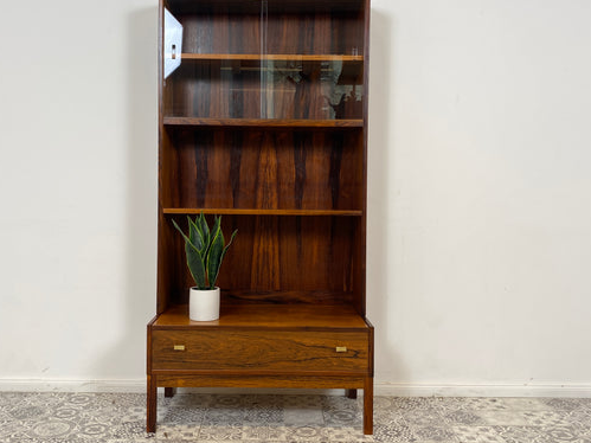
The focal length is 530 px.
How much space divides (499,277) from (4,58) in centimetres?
224

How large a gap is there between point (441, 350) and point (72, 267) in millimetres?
1580

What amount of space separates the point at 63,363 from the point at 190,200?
34.2 inches

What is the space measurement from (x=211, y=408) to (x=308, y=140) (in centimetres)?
112

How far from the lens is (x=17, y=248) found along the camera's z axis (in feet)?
7.03

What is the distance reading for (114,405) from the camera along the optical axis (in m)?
2.04

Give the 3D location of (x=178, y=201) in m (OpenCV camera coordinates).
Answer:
(-0.48, -0.08, 2.11)

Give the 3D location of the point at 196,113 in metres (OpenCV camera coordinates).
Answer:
(-0.39, -0.42, 2.02)

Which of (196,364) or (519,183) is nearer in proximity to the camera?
(196,364)

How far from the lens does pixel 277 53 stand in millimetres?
2015

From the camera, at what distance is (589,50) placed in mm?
2213

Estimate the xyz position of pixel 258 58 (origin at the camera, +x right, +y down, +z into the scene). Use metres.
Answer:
(-0.14, -0.62, 1.97)

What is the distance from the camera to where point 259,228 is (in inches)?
84.5

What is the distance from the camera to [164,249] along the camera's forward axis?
1.96m

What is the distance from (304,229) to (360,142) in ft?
1.39

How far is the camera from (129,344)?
7.19ft

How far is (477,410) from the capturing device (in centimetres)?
210

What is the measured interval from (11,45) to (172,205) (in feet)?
3.11

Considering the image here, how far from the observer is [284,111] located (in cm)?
200

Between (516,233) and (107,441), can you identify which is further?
(516,233)

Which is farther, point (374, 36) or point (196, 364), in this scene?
point (374, 36)
